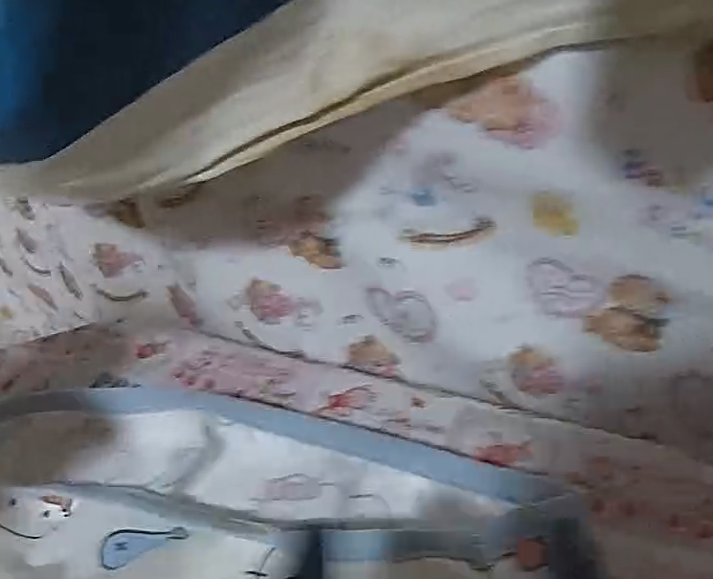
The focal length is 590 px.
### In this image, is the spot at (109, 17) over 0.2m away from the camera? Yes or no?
No.

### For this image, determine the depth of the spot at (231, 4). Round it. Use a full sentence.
Seen from the camera, the spot at (231, 4) lies at a depth of 0.15m.

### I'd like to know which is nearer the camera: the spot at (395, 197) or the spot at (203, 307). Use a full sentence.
Between the spot at (395, 197) and the spot at (203, 307), the one that comes first in depth is the spot at (395, 197).

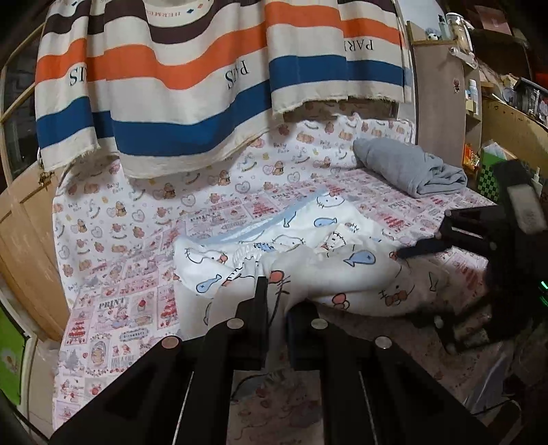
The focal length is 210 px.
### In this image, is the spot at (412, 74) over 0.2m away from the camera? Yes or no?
Yes.

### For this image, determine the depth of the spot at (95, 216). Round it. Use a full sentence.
Seen from the camera, the spot at (95, 216) lies at a depth of 0.36m.

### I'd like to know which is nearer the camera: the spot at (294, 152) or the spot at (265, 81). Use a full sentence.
Between the spot at (294, 152) and the spot at (265, 81), the one that comes first in depth is the spot at (265, 81).

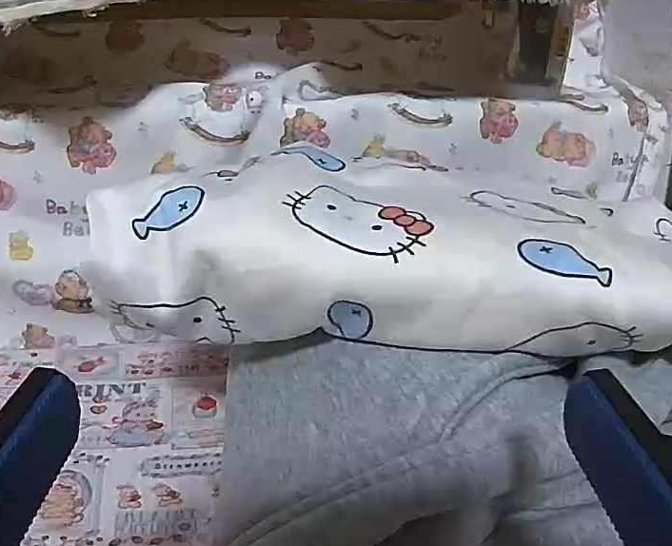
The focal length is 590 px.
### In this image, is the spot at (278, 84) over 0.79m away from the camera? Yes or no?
No.

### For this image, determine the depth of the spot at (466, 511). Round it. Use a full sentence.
Seen from the camera, the spot at (466, 511) lies at a depth of 0.16m.

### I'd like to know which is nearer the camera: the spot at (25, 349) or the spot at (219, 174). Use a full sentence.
Between the spot at (25, 349) and the spot at (219, 174), the one that comes first in depth is the spot at (219, 174).

